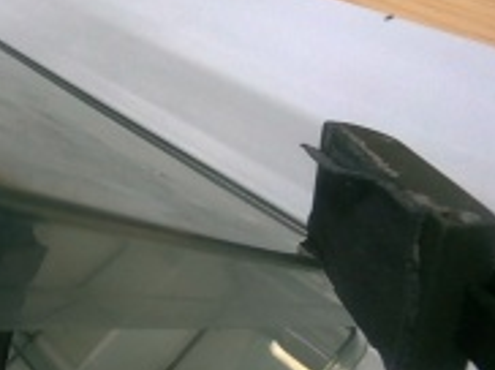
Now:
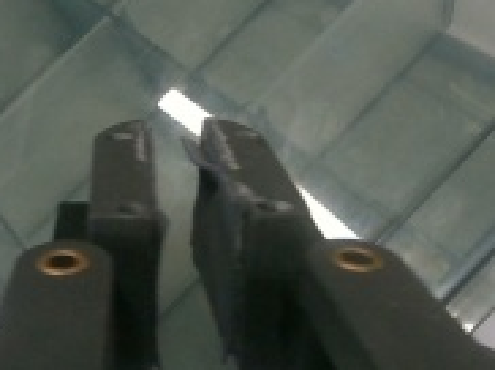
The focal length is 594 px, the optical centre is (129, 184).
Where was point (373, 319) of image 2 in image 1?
on the gripper
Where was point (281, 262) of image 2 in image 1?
on the gripper
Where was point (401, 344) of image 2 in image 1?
on the gripper
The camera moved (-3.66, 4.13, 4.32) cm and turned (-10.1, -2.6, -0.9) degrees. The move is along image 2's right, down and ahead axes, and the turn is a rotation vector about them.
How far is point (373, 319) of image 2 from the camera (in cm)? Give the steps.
Match in image 1: it moves with the camera, so can't triangulate
Estimated depth ≈ 6.3 cm
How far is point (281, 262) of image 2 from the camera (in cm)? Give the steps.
Match in image 1: it moves with the camera, so can't triangulate
Estimated depth ≈ 8.0 cm
